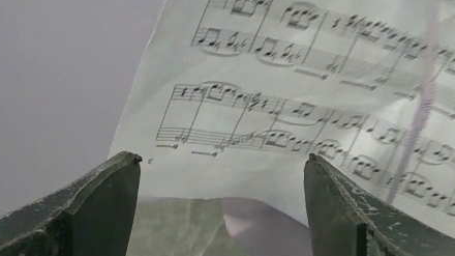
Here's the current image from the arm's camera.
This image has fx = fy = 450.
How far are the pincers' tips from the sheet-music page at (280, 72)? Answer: 4.4 cm
